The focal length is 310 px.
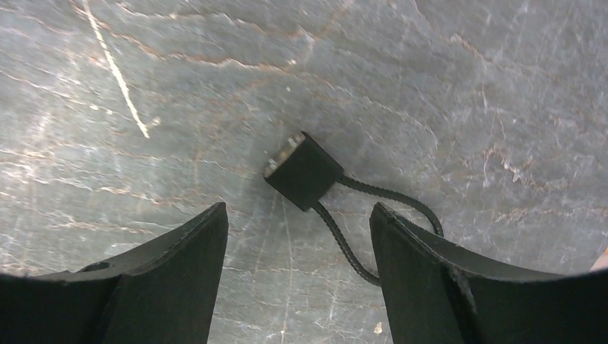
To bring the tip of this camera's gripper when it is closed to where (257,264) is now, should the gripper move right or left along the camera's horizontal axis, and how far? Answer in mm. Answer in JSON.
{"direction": "left", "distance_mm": 27}

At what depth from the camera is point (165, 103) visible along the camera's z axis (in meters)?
0.160

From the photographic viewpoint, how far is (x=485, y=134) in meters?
0.207

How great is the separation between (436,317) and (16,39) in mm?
201

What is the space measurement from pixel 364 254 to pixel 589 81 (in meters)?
0.199

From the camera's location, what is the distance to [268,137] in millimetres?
176

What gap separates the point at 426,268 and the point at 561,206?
0.227 meters

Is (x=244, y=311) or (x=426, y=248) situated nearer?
(x=426, y=248)

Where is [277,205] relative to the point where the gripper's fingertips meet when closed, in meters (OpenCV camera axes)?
(-0.013, 0.003, 0.036)

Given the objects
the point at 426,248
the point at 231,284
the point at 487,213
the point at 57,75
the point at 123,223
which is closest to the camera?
the point at 426,248

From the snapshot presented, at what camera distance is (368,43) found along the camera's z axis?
6.93 inches

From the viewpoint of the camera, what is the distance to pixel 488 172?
0.703ft

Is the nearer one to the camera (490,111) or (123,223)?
(123,223)

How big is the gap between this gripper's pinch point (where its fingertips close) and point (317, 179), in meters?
0.030

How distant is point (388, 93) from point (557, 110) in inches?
5.14

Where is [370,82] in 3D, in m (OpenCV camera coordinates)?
(0.040, -0.053, 0.181)

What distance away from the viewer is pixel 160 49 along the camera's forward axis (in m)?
0.154

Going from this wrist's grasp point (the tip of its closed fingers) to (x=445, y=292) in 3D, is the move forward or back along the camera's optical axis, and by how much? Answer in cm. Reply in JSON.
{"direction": "back", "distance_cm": 7.8}

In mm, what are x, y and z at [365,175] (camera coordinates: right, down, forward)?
(39, 2, 194)

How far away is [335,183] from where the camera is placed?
0.191 meters

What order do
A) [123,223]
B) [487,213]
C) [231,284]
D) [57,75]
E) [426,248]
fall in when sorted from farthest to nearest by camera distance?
[487,213] → [231,284] → [123,223] → [57,75] → [426,248]

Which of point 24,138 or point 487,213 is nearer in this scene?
point 24,138

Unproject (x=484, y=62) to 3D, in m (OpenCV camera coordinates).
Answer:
(0.115, -0.070, 0.195)

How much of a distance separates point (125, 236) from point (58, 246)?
3.3 centimetres

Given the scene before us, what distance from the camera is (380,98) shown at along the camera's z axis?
18.5 cm

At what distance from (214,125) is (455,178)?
0.524 ft

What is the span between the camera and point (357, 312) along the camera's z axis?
0.711 ft
